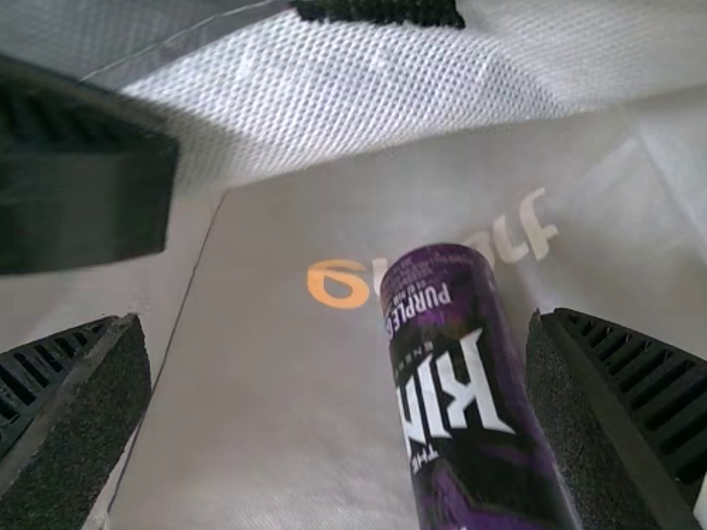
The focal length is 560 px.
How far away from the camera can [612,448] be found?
0.239 ft

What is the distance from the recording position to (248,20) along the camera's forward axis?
0.292 feet

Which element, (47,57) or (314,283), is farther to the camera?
(314,283)

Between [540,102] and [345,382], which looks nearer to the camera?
[540,102]

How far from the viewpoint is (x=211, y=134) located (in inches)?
3.89

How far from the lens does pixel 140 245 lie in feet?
0.317

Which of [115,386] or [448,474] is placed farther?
[448,474]

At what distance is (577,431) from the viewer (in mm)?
87

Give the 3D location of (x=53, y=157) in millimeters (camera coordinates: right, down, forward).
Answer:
(-42, -15, 81)

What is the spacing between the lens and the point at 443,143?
344 millimetres

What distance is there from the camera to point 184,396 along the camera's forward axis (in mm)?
248

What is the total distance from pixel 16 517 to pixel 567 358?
8.5cm

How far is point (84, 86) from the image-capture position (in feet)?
0.307

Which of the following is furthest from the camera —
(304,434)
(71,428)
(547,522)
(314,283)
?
(314,283)

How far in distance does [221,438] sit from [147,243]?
0.159 m

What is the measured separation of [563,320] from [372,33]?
0.206 ft

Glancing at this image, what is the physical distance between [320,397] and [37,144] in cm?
19.7

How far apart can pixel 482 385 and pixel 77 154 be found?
0.162m

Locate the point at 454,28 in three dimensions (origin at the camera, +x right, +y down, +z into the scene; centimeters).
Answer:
(1.6, -3.7, 8.9)

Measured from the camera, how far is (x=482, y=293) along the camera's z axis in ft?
0.791

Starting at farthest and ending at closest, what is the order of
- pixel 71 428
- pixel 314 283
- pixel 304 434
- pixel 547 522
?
pixel 314 283, pixel 304 434, pixel 547 522, pixel 71 428

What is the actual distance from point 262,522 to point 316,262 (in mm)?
152

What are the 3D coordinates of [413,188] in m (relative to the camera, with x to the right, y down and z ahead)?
(0.037, -0.046, 0.338)
